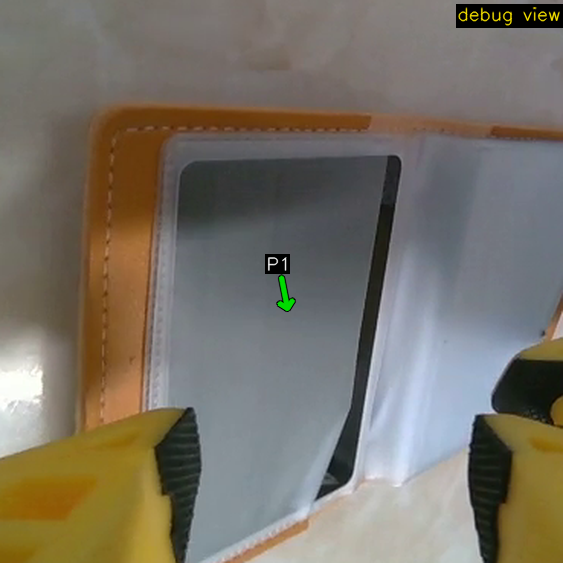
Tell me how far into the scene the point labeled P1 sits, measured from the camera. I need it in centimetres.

12 centimeters

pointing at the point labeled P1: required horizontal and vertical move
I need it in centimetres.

left: 1 centimeter; up: 0 centimeters

